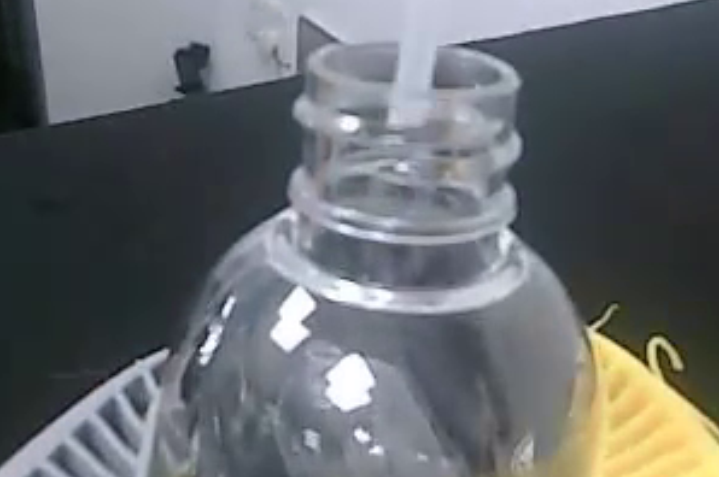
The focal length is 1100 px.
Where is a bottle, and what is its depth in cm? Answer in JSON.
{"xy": [380, 379], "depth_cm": 9.8}
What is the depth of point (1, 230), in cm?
44.6
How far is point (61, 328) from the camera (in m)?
0.387
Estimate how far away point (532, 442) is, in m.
0.101
